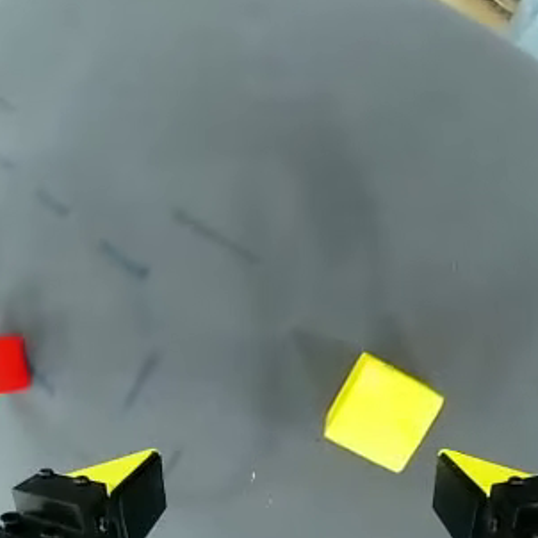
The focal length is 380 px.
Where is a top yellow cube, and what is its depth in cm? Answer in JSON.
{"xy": [382, 415], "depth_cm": 12.0}
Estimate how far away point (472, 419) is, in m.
0.146
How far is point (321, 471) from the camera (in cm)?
15.2
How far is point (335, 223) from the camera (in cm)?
15.1
